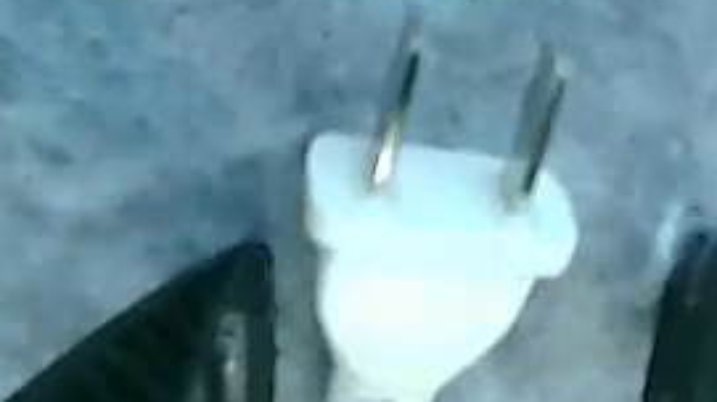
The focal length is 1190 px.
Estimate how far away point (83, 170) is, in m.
0.11
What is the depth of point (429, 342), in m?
0.10
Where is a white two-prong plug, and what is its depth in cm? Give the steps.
Pixel: (435, 239)
Edges: (320, 263), (571, 256)
Size in the image = sqrt((571 - 320)^2 + (263 - 256)^2) = 251 px
True size: about 2.1 cm
Distance = focal length * true size / size in the image = 1190 * 2.1 / 251 = 10.0 cm
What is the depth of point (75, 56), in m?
0.10
